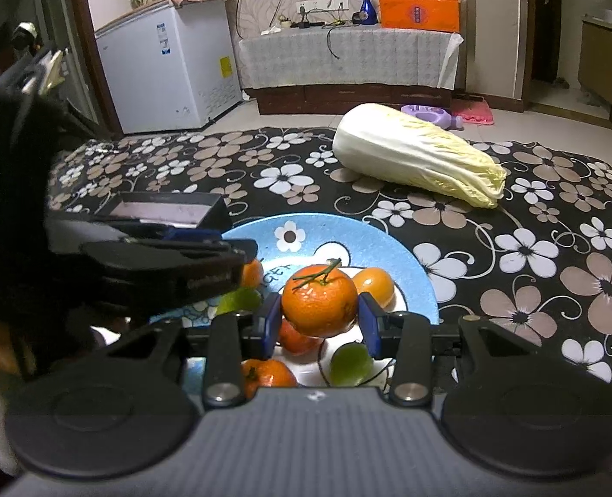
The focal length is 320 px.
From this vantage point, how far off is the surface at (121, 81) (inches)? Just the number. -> 68.2
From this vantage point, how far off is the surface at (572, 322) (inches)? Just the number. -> 7.6
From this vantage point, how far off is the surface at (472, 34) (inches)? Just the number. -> 55.2
